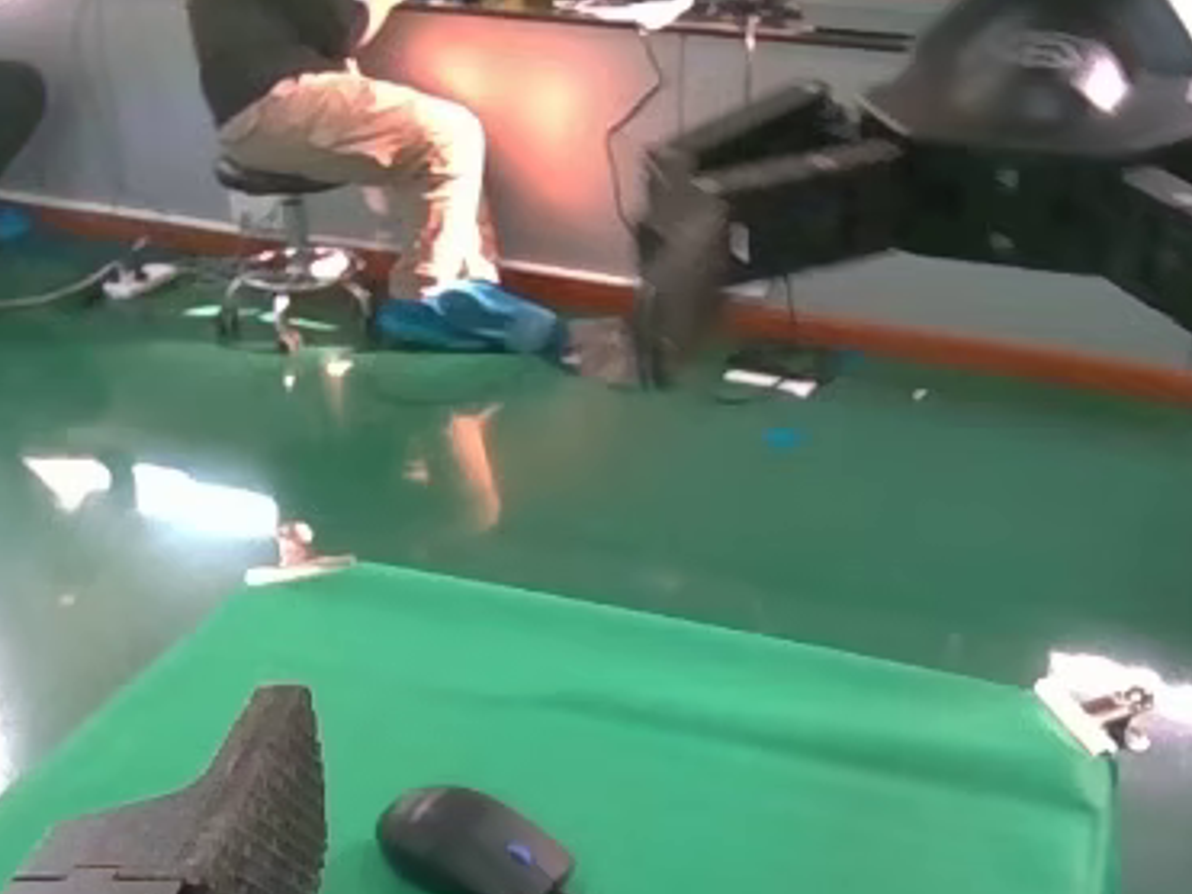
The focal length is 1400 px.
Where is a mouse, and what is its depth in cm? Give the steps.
Location: (461, 844)
Edge pixels: (389, 808), (558, 893)
Size in pixels = √((558 - 389)² + (893 - 808)²) = 189 px
Actual size ≈ 9.9 cm
Distance = focal length × actual size / size in pixels = 1400 × 9.9 / 189 = 73.3 cm
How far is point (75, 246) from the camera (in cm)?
401.1
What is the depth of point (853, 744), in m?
0.82
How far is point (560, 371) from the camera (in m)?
3.28
